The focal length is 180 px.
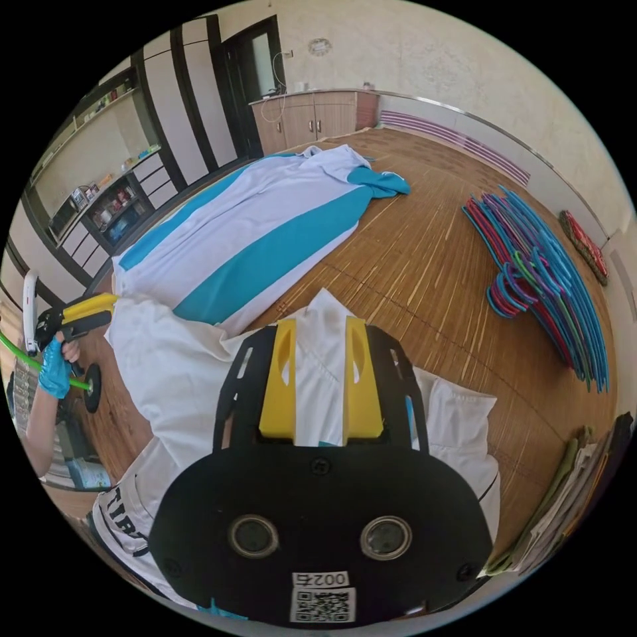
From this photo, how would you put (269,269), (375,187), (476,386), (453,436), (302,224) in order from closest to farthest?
(453,436), (476,386), (269,269), (302,224), (375,187)

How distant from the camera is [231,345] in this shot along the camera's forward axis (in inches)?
9.41

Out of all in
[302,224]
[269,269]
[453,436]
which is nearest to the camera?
[453,436]

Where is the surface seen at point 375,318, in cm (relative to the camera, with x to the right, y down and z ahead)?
(7.7, -0.5, 26.0)

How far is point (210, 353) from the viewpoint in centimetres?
22.5

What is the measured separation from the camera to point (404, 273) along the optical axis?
296 millimetres

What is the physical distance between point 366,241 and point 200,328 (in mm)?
324

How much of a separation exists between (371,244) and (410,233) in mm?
103

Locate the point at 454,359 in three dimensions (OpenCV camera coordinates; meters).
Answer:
(0.194, 0.054, 0.228)

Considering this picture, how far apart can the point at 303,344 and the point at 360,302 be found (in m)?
0.11

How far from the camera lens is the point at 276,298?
28.1cm

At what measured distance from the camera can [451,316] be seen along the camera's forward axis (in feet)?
0.84

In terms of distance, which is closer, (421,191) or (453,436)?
(453,436)

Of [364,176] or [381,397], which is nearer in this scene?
[381,397]

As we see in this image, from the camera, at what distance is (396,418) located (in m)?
0.06

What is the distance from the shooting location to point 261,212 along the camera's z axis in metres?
0.40

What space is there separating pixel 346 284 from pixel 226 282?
0.687ft

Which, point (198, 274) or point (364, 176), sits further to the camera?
point (364, 176)

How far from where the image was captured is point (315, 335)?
23.8 cm

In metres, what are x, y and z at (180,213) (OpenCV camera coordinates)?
(-0.476, -0.365, 0.450)

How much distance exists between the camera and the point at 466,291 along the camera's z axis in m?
0.28

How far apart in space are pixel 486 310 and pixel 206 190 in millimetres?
919

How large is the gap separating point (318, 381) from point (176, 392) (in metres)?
0.21
